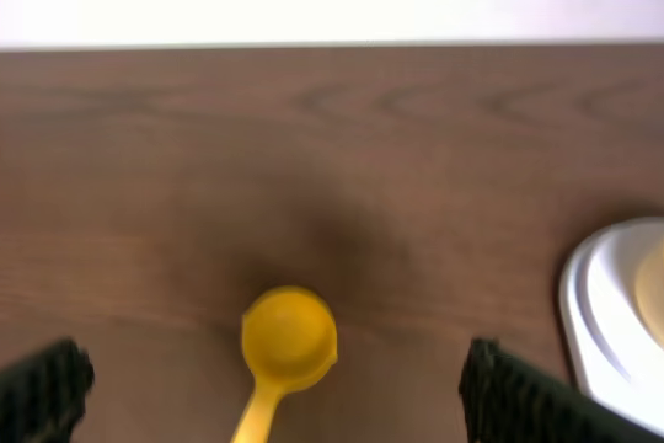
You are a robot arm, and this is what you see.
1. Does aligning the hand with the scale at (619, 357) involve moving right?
yes
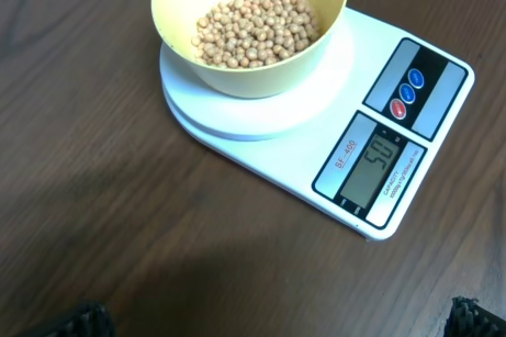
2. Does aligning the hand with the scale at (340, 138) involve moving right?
yes
